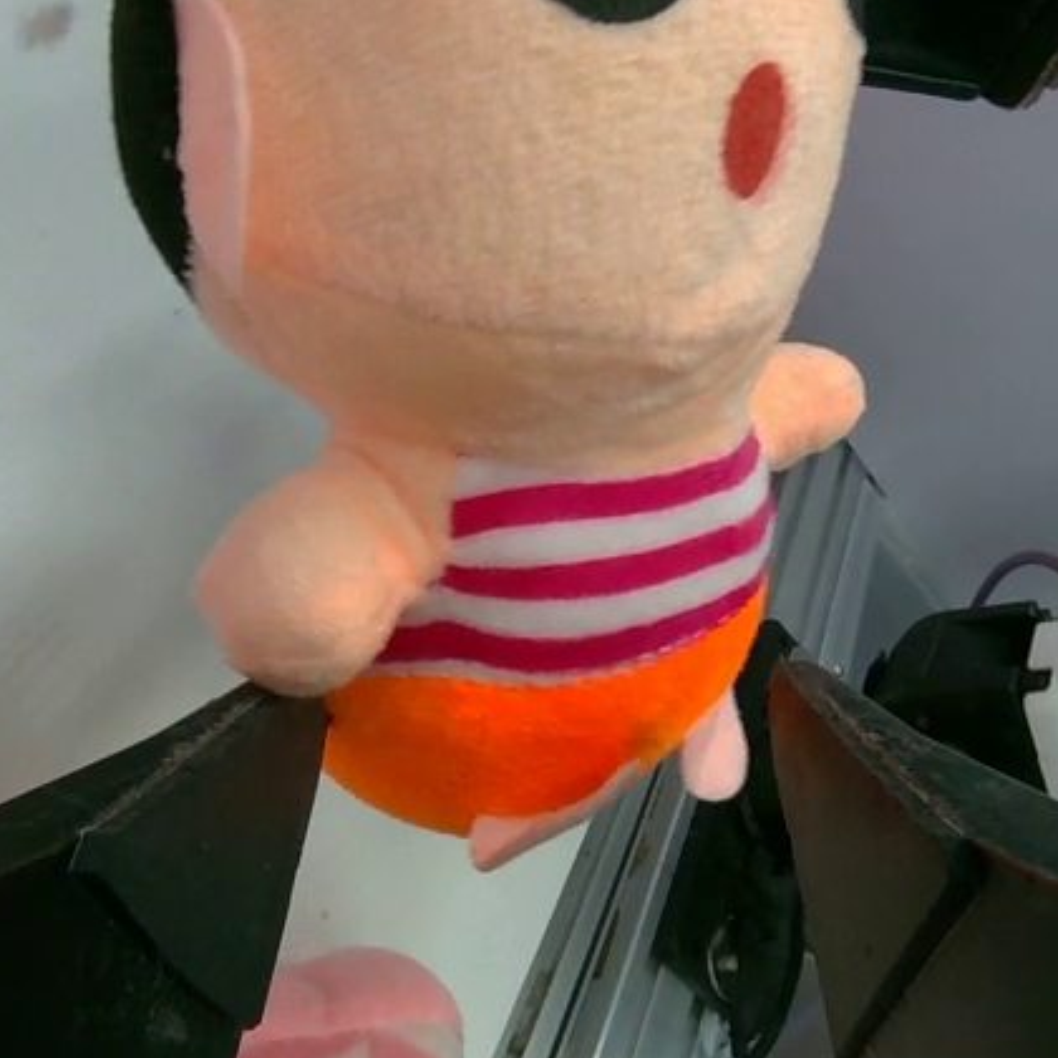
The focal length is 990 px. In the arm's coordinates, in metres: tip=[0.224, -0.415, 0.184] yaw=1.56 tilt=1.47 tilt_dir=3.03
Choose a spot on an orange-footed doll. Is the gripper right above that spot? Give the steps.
Orange-footed doll: at (494, 197)
Spot straight below the gripper: (545, 678)
Offset right in the picture ≈ -0.052 m
Offset up in the picture ≈ 0.017 m
Picture right, in the arm's axes = (cos(yaw), sin(yaw)) = (cos(1.56), sin(1.56)) = (0.011, 1.000)
Picture up, in the arm's axes = (-sin(yaw), cos(yaw)) = (-1.000, 0.011)
Move = offset right × picture right + offset up × picture up = -0.052 × (0.011, 1.000) + 0.017 × (-1.000, 0.011) = (-0.018, -0.052) m
Goal = tip + move = (0.224, -0.415) + (-0.018, -0.052) = (0.206, -0.467) m
Length of the move = √((-0.018)² + (-0.052)²) = 0.055 m
Lined up (within 0.02 m)? 0.055 ≥ 0.02, so no
